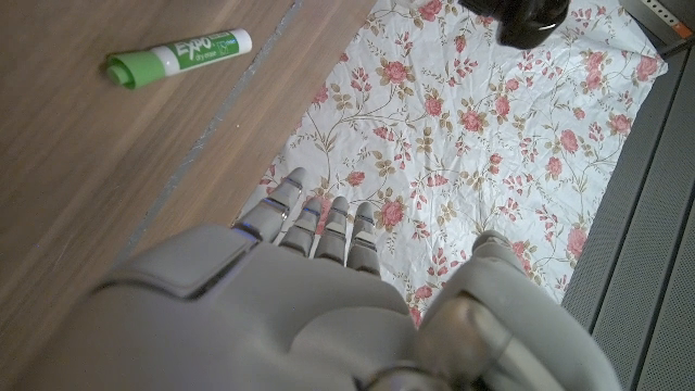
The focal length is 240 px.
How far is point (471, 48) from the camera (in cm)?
65.8
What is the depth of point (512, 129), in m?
0.662
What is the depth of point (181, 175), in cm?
26.9
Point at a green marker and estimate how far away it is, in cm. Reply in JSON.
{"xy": [173, 58], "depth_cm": 16.9}
